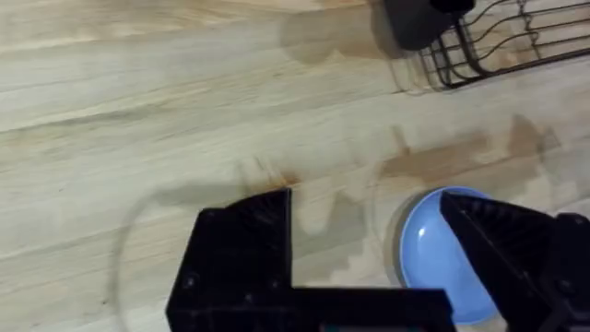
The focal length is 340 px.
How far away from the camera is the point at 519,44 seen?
527mm

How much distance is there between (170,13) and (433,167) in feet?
1.348

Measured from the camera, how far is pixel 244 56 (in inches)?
17.47

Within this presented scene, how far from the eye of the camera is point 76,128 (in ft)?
1.289

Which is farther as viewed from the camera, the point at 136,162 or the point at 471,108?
the point at 471,108

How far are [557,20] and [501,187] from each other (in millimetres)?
302

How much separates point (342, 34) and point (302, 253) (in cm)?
30.5

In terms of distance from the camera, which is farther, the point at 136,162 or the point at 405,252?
the point at 405,252

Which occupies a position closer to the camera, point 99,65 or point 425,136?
point 99,65

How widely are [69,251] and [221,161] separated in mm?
193

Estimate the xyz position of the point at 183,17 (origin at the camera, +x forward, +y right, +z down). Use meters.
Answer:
(0.437, -0.141, -0.197)

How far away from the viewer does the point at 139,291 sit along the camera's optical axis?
38.0 cm

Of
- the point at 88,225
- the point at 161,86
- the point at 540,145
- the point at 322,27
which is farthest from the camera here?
the point at 540,145

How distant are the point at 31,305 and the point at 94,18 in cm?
33.9

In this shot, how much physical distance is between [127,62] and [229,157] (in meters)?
0.171

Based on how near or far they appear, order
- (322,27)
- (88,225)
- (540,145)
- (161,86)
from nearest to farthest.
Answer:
(88,225)
(161,86)
(322,27)
(540,145)

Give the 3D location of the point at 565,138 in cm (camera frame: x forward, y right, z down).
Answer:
(52.2, 42.5, -4.8)

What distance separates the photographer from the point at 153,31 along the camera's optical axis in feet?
1.402

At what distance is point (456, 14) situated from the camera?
36.2 centimetres

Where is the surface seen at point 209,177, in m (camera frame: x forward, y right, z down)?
(0.413, -0.102, 0.010)

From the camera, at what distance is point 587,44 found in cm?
55.1

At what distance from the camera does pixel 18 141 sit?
1.245ft

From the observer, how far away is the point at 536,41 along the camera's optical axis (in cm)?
53.4
